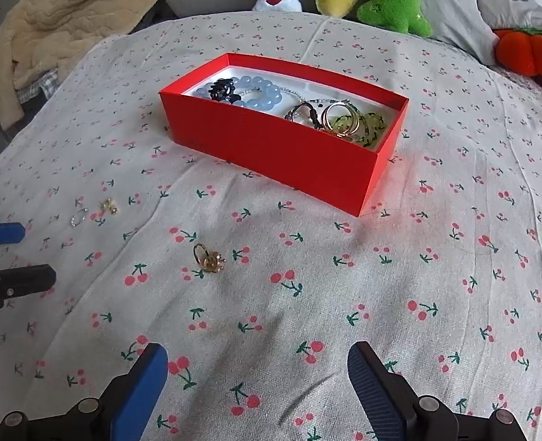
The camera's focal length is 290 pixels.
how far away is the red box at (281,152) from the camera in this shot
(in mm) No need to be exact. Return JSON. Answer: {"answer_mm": 191}
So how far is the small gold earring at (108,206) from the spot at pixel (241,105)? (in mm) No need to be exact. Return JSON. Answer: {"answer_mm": 130}
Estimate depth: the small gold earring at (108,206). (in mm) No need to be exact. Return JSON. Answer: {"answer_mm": 201}
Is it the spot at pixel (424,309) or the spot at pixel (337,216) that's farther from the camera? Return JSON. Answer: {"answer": "spot at pixel (337,216)"}
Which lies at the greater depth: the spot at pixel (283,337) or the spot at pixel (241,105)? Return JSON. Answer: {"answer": "spot at pixel (241,105)"}
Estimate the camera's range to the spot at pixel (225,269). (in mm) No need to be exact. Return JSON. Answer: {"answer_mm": 165}
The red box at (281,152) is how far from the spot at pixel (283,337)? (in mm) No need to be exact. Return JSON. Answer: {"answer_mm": 118}
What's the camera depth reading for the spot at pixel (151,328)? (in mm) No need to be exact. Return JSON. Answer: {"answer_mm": 138}
